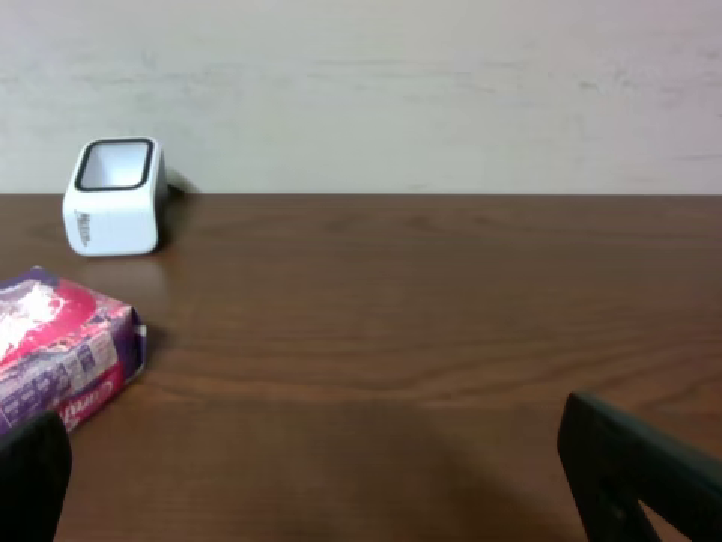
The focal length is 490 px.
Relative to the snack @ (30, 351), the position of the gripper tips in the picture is lower.
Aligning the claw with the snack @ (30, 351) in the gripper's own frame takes 158mm left and 89mm down.
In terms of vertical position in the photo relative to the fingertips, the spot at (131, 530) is further down.
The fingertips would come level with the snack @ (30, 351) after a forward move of 163mm.
